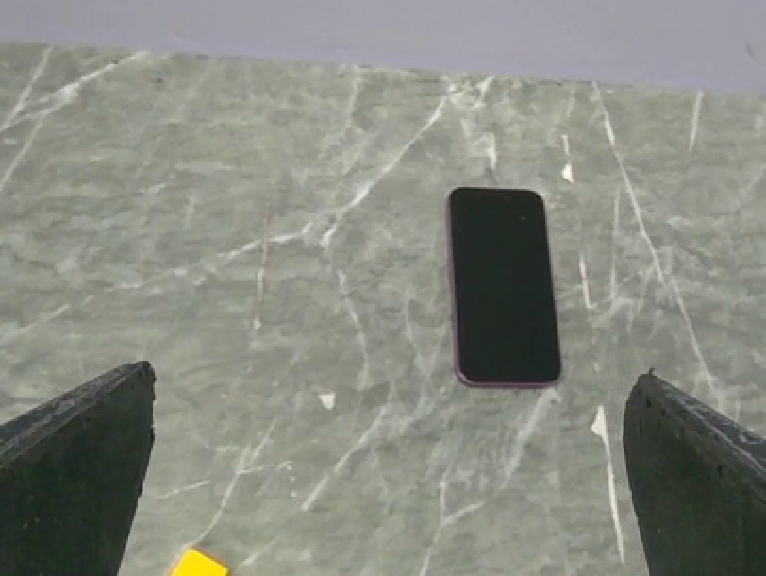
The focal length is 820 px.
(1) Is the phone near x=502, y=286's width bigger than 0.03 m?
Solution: Yes.
